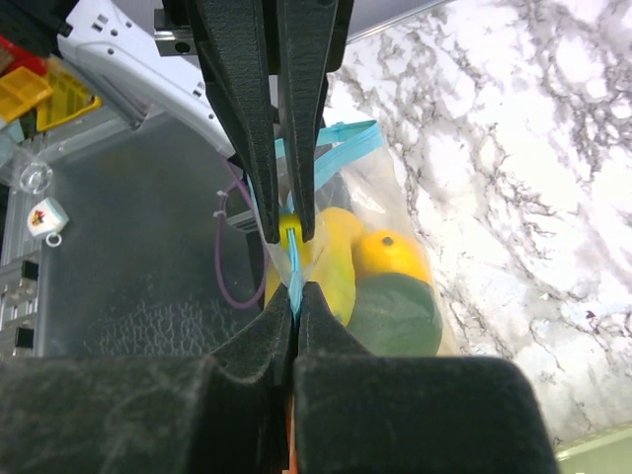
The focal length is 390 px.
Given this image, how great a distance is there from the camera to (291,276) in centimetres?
13.5

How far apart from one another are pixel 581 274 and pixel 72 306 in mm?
711

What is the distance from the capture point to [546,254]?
17.51 inches

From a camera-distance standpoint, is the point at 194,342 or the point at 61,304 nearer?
the point at 194,342

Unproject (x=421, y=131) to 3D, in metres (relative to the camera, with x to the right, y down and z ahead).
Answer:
(0.145, -0.153, 0.548)

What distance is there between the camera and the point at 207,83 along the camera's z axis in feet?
0.533

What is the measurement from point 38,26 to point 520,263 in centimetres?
54.6

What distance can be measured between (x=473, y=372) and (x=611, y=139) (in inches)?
22.60

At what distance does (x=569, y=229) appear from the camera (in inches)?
17.59

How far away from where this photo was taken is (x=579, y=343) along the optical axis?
0.404 metres

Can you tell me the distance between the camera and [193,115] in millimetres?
412

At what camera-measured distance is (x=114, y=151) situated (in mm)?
713

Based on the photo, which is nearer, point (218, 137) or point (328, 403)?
point (328, 403)

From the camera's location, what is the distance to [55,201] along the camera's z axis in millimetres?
688

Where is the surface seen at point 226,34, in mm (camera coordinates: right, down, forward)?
(-27, -59, 111)

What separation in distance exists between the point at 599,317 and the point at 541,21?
0.431m

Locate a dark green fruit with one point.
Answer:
[395, 314]
